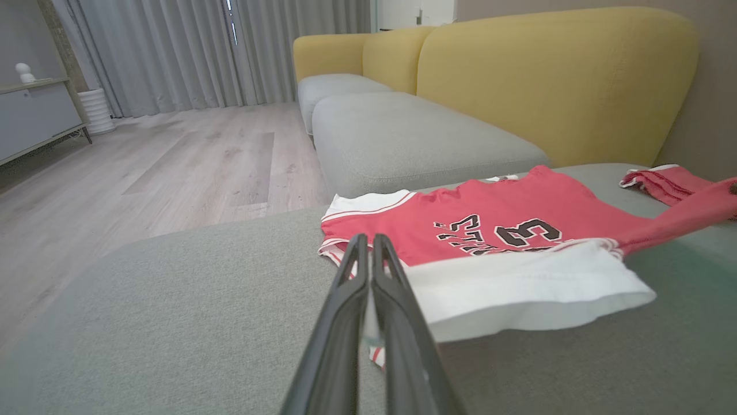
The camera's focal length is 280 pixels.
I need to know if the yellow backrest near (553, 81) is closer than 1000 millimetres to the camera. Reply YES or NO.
YES
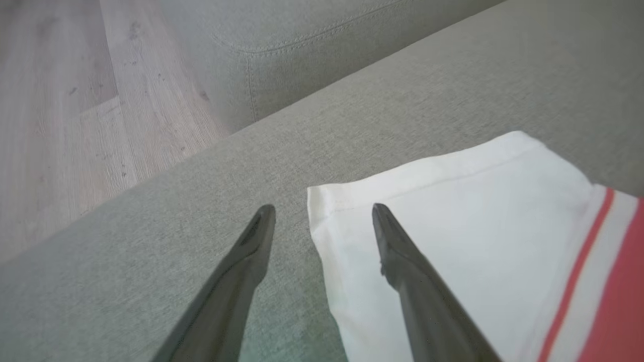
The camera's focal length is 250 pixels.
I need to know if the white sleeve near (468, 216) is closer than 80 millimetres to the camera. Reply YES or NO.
NO
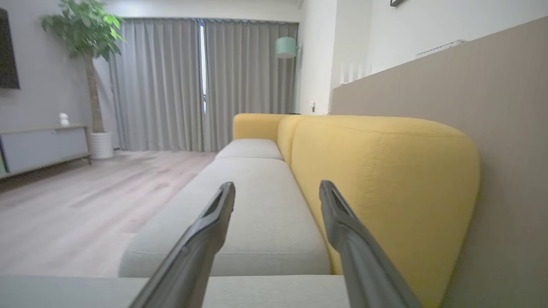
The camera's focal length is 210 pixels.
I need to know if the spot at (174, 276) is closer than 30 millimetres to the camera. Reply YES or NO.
NO
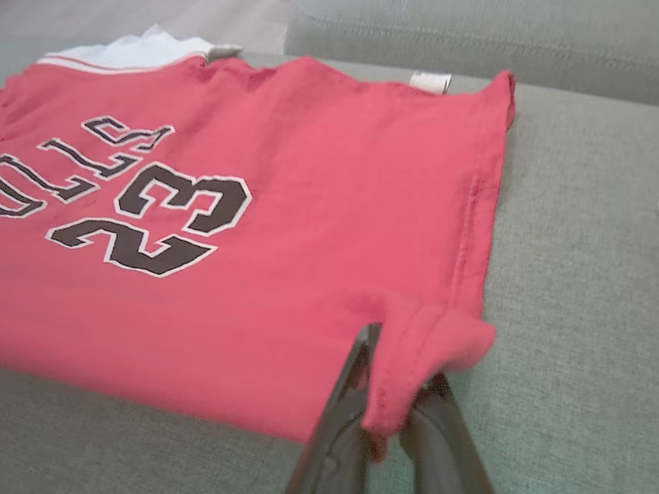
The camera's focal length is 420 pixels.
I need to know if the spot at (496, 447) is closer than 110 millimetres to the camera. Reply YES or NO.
NO
